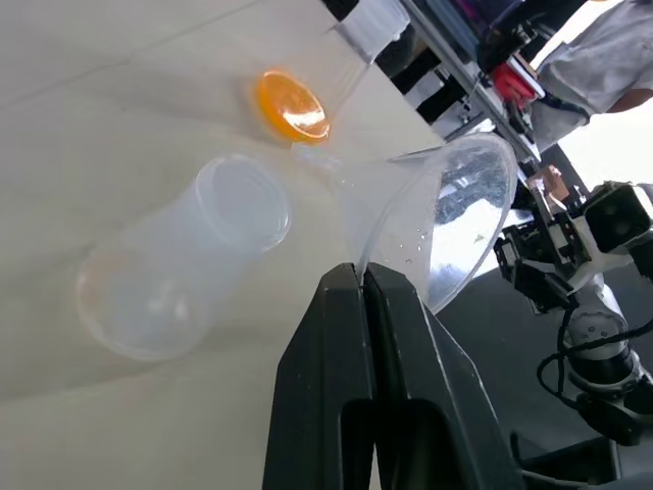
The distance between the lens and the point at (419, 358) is 6.2 centimeters.
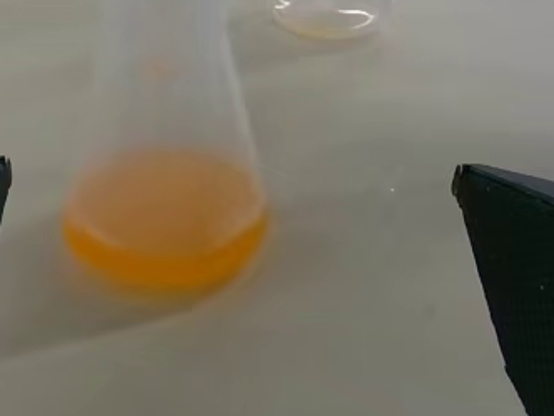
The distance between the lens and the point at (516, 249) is 9.0 centimeters.
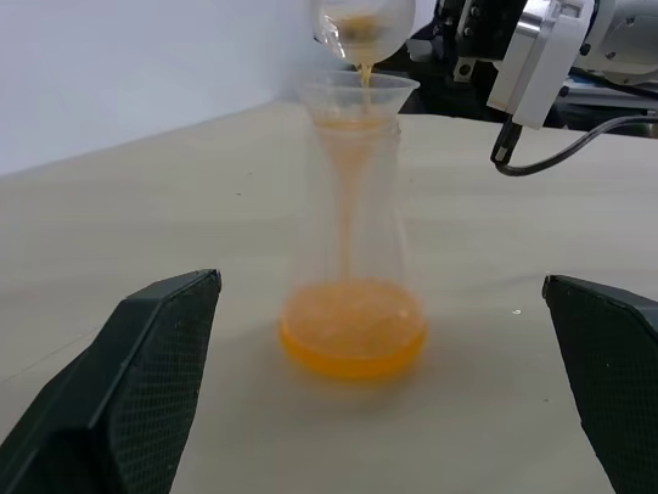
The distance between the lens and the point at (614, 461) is 7.2 centimeters.
